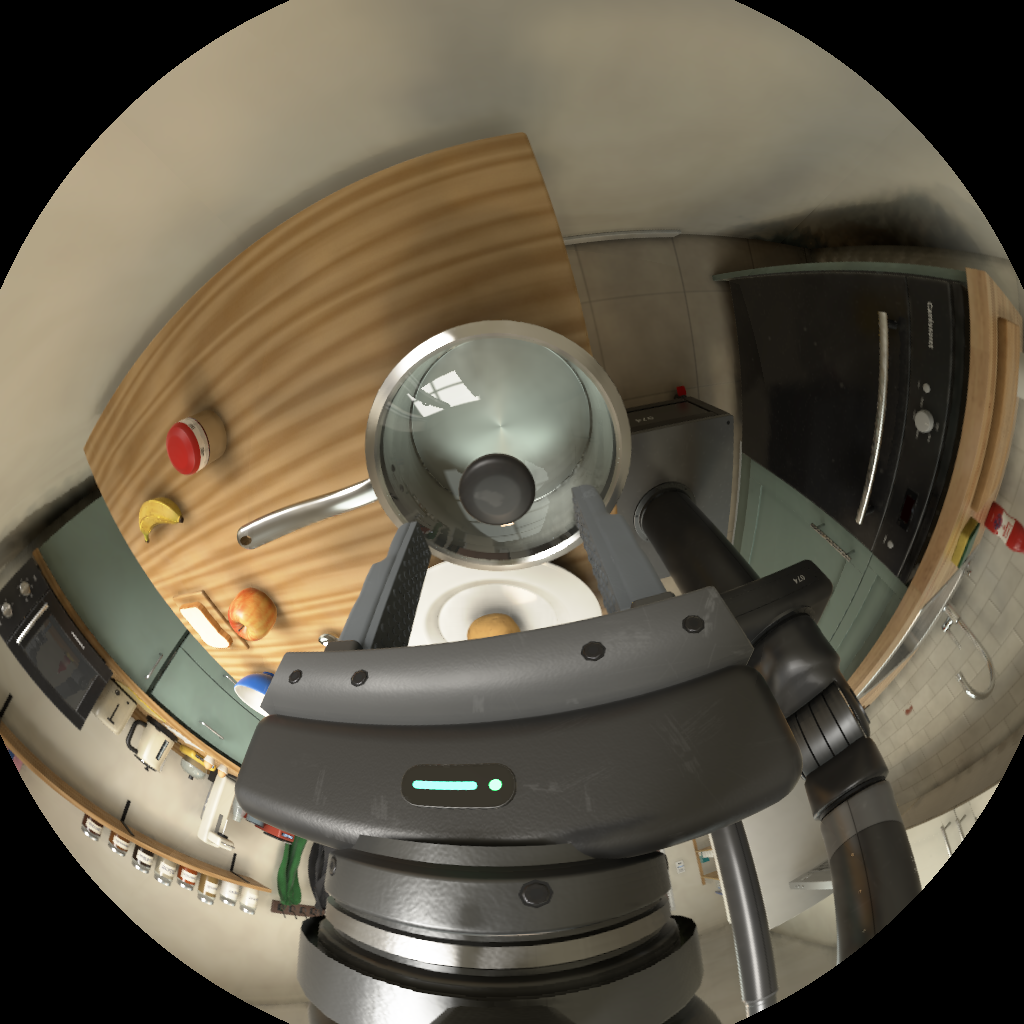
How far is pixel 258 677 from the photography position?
0.476m

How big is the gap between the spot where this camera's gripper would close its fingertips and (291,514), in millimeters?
197

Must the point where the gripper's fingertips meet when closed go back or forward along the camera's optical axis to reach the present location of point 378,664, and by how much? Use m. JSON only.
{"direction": "back", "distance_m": 0.088}

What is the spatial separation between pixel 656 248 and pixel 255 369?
3.626 ft

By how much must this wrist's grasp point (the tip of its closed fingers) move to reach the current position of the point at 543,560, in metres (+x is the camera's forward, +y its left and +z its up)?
(0.100, -0.031, -0.032)

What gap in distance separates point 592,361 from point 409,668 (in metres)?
0.185

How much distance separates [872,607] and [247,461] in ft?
4.054

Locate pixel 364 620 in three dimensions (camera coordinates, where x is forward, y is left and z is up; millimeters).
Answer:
(98, 48, -35)

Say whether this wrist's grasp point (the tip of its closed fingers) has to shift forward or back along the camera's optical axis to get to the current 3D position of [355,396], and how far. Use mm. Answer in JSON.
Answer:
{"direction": "forward", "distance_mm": 126}

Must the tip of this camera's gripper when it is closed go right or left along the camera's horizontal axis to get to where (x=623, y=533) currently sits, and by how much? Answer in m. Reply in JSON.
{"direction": "right", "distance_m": 0.044}

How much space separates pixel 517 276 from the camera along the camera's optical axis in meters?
0.234

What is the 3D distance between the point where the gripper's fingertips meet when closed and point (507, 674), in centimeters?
9.9

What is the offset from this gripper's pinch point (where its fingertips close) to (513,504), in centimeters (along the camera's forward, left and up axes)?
(2.3, -0.8, 0.9)

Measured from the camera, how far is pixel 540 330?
17.4cm

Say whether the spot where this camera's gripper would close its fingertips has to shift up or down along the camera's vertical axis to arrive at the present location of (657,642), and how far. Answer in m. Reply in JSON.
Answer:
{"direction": "down", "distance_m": 0.020}

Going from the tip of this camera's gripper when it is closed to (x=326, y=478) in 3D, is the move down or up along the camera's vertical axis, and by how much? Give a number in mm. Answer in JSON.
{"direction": "up", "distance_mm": 40}

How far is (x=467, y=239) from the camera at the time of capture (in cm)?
21.6

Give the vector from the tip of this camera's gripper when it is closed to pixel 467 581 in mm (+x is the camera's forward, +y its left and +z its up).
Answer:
(211, 43, -72)

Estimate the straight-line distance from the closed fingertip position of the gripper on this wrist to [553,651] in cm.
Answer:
9.7

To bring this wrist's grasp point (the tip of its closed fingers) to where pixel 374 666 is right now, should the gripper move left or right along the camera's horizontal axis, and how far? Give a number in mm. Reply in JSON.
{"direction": "left", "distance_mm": 24}
